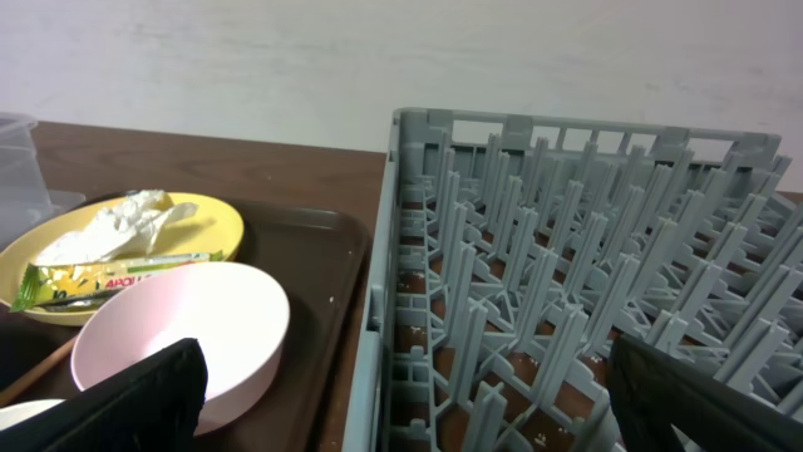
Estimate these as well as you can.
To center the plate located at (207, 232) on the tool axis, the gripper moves 0.185 metres left and 0.099 metres down.
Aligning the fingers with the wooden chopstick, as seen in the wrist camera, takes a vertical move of 0.122 metres down.
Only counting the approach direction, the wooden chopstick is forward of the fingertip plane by 0.117 metres.
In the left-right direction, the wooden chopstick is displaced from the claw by 0.232 metres left.
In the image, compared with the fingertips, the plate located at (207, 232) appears higher.
